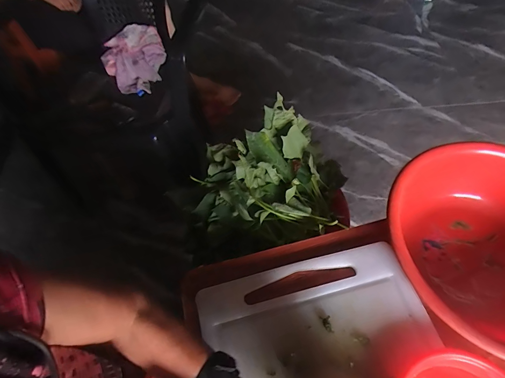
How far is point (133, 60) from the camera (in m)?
0.744
